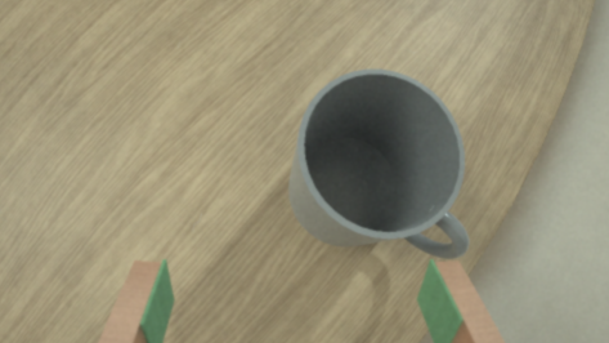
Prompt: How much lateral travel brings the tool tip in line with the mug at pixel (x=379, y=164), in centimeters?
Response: About 7.3 centimeters to the right.

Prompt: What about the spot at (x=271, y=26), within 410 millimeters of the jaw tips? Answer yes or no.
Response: yes

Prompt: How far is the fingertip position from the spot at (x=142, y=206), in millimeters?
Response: 192 millimeters from the fingertips.

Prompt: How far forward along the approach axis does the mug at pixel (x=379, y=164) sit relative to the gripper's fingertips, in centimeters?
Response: About 16.3 centimeters.

